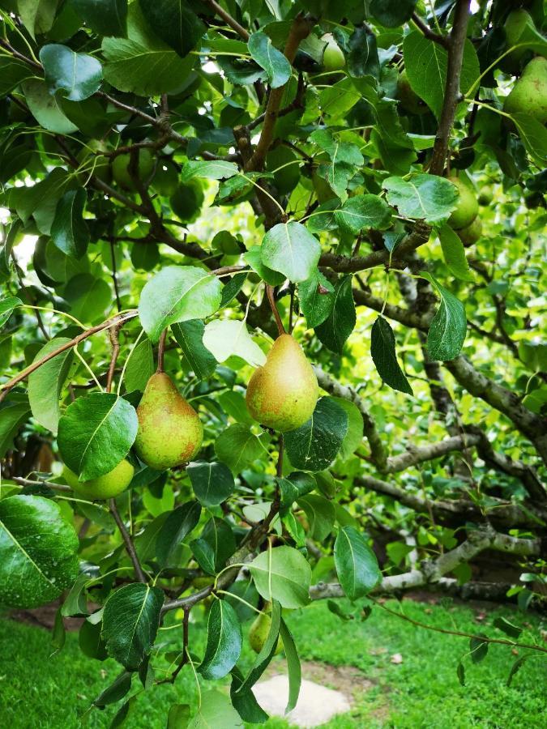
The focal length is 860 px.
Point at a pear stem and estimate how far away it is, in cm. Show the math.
Position in the image: (275, 309)
Endpoints: (267, 283), (282, 334)
Apparent size = √((282 − 267)² + (334 − 283)²) = 53 px
Actual size ≈ 4.4 cm
Depth = focal length × actual size ÷ apparent size = 860 × 4.4 ÷ 53 = 71.4 cm
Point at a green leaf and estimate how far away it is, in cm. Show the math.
Position in the image: (49, 384)
Endpoints: (44, 427), (57, 337)
Apparent size = √((57 − 44)² + (427 − 337)²) = 91 px
Actual size ≈ 7.7 cm
Depth = focal length × actual size ÷ apparent size = 860 × 7.7 ÷ 91 = 72.8 cm
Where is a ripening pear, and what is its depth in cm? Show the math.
Position in the image: (283, 387)
Endpoints: (277, 429), (290, 334)
Apparent size = √((290 − 277)² + (429 − 334)²) = 96 px
Actual size ≈ 8.0 cm
Depth = focal length × actual size ÷ apparent size = 860 × 8.0 ÷ 96 = 71.7 cm
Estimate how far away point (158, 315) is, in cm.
61.4
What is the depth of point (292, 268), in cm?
61.3
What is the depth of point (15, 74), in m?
0.845
